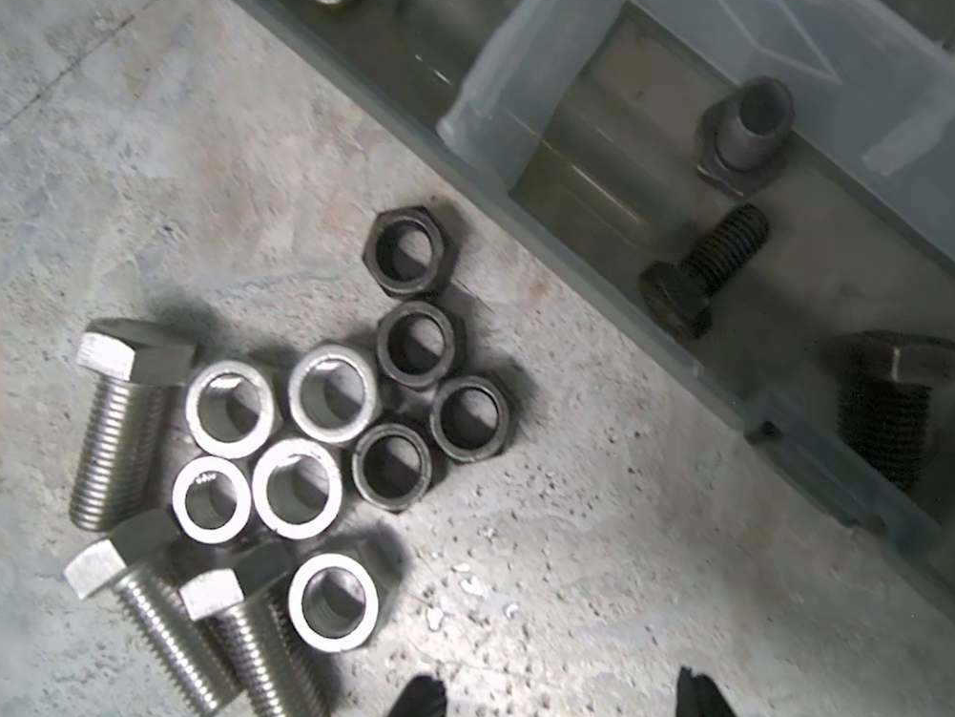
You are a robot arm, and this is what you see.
Which of the black nut at column 405, row 274 or the black screw at column 678, row 286 could be slid right, as the camera sees it, without getting any closer to the other? The black screw
Moving from the black screw at column 678, row 286 to the black nut at column 405, row 274, does the horizontal pixel coordinate increase? No
